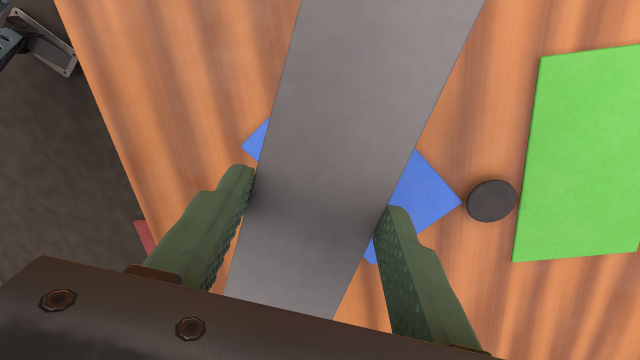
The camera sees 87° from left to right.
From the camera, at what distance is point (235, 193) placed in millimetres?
121

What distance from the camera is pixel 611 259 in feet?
1.12

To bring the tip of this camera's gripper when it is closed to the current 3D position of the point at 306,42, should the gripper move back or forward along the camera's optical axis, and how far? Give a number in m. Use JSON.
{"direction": "back", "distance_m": 0.032}

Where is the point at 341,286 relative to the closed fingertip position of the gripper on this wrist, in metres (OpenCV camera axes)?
(0.013, 0.043, 0.017)

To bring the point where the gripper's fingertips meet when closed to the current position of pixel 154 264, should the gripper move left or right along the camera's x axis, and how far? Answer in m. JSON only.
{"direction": "left", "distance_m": 0.038}

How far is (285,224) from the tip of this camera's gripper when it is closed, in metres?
0.02

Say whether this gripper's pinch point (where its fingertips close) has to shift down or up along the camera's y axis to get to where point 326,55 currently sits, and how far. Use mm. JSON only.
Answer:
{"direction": "up", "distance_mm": 56}

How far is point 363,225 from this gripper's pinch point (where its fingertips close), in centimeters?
2.4

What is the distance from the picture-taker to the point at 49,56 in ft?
3.18

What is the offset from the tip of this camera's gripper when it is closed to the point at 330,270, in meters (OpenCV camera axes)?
(0.007, 0.033, 0.013)

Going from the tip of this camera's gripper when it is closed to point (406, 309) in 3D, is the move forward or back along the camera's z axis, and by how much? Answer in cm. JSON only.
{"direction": "back", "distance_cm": 4.8}

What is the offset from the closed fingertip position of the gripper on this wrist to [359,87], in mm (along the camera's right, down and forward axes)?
(17, -46, -26)

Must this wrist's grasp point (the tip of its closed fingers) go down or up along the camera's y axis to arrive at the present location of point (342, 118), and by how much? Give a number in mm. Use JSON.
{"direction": "up", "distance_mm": 35}

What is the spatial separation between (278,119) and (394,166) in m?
0.05

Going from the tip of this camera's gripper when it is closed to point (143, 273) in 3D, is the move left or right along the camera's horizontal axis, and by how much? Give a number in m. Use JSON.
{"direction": "left", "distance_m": 0.037}

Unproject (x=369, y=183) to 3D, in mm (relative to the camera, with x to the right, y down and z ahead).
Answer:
(21, 2, 144)

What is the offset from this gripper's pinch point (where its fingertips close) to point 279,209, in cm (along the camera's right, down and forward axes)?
(-1.6, 0.2, -0.2)

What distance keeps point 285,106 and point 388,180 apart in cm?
5.3

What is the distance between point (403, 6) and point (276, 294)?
0.463 feet

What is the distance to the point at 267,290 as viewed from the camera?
0.563 ft
